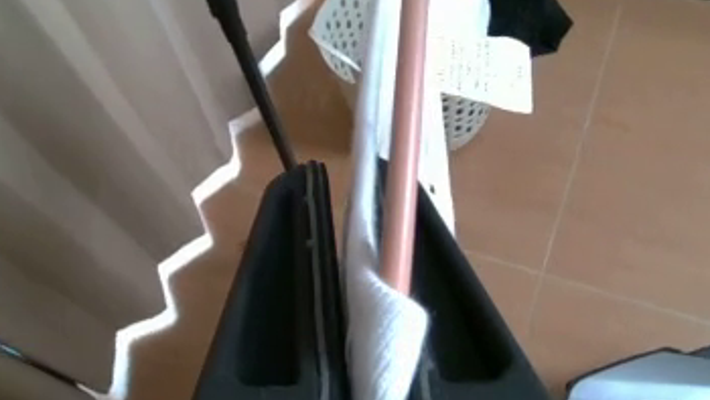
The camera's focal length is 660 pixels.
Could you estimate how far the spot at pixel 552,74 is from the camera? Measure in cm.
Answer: 161.1 centimeters
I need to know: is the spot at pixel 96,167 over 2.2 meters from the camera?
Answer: No
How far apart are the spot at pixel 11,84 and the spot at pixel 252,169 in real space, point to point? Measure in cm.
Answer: 73.4 centimeters
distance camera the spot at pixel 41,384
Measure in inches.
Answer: 44.4 inches
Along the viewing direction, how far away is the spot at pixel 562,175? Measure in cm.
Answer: 146.6 centimeters
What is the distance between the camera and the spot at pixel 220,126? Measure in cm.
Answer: 149.4 centimeters
